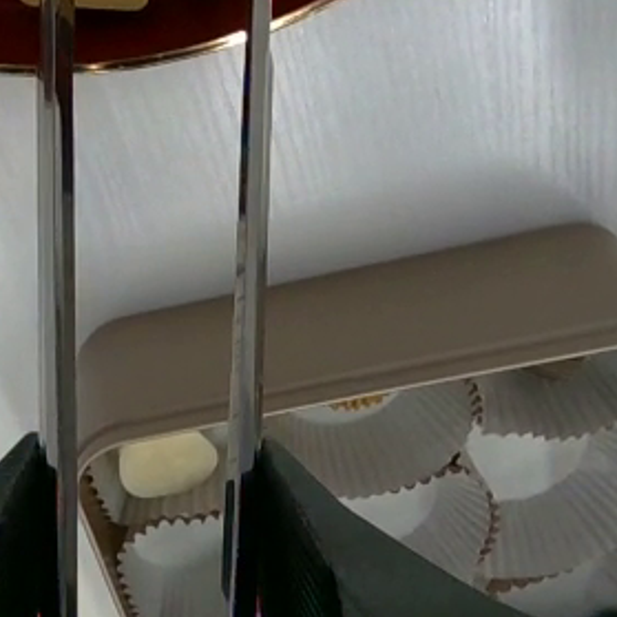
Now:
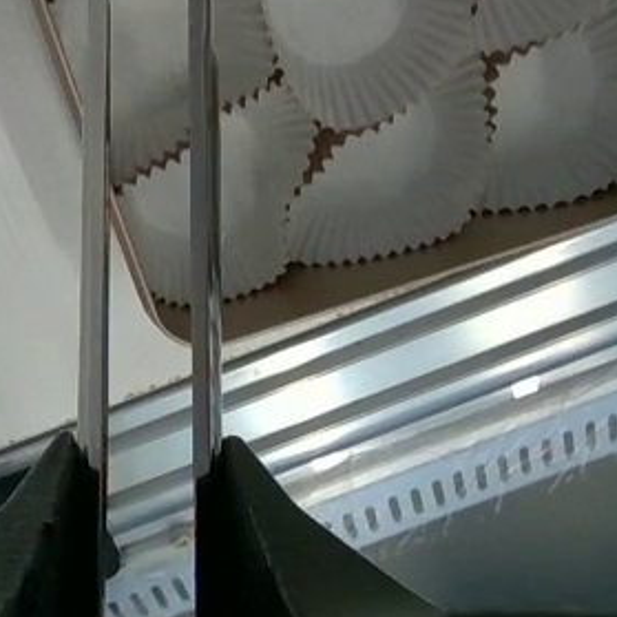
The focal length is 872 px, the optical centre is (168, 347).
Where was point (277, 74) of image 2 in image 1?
hidden
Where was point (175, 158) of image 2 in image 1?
out of view
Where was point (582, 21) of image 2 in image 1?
[575, 571]
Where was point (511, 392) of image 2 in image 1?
out of view
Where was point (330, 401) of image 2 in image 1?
out of view
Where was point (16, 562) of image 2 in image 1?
on the gripper
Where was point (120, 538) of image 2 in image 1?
out of view
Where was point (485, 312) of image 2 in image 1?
out of view
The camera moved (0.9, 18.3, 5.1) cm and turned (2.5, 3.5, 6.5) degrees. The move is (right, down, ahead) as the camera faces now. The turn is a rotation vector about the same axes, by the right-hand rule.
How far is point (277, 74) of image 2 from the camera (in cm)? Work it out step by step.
Match in image 1: hidden, so can't triangulate
Depth: about 27.4 cm
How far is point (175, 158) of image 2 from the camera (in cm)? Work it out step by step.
Match in image 1: out of view, so can't triangulate
Depth: about 27.6 cm
